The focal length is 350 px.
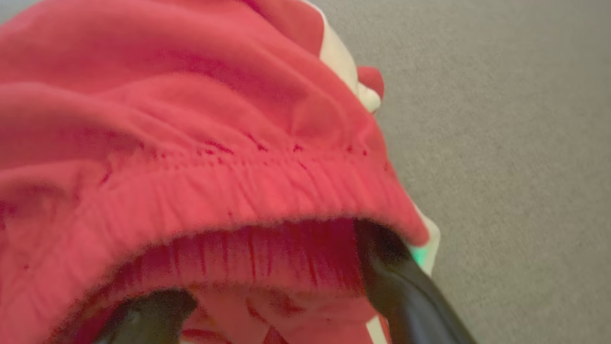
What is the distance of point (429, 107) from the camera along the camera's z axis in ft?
0.93

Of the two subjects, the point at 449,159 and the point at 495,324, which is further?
the point at 449,159

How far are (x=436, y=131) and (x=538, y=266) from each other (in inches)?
4.56

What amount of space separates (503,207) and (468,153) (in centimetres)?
4.7

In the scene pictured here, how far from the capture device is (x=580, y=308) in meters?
0.25

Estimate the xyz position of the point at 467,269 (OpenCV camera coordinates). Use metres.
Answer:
(0.103, 0.063, 0.236)

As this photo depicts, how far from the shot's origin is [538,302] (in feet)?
0.79

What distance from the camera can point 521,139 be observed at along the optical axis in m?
0.31

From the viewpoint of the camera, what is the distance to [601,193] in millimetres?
303

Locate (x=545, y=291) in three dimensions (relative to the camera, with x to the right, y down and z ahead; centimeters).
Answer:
(16.0, 7.9, 24.6)

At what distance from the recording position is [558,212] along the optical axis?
0.28 meters

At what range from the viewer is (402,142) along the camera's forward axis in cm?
26.6

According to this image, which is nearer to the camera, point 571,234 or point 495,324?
point 495,324

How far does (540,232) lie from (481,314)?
0.09 meters

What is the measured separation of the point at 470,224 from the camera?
9.99 inches

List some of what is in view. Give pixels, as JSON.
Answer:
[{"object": "clothing", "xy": [126, 113]}]

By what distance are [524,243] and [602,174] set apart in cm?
12.0
